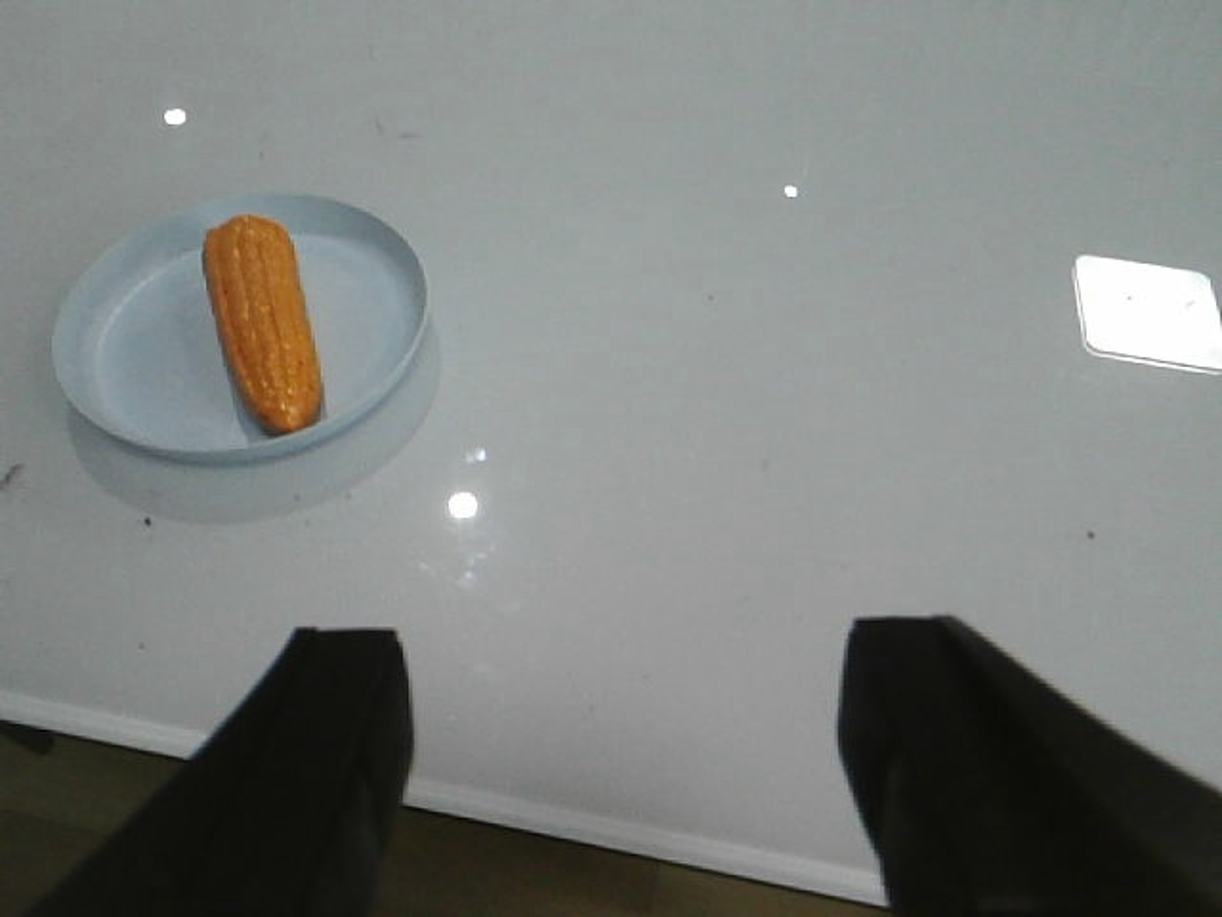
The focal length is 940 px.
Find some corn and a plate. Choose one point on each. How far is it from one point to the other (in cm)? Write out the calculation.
Corn: at (264, 319), depth ~ 45.9 cm
Plate: at (134, 354), depth ~ 49.4 cm
Gap in the image plane ~ 8.1 cm
Depth gap = 49.4 - 45.9 = 3.5 cm
Total distance = sqrt(gap in the image plane**2 + depth gap**2) = sqrt(8.1**2 + 3.5**2) = 8.8 cm
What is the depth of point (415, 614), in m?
0.407
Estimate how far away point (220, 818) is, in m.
0.079
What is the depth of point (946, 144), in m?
0.627
